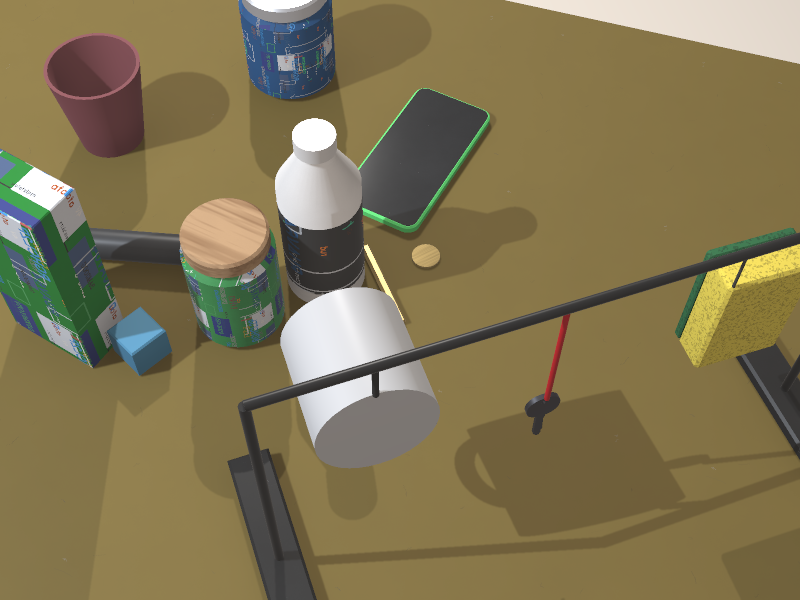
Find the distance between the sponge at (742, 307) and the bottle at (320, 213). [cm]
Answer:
28.7 centimeters
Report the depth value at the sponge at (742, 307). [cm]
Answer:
65.0 centimeters
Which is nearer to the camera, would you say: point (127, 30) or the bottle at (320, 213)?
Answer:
the bottle at (320, 213)
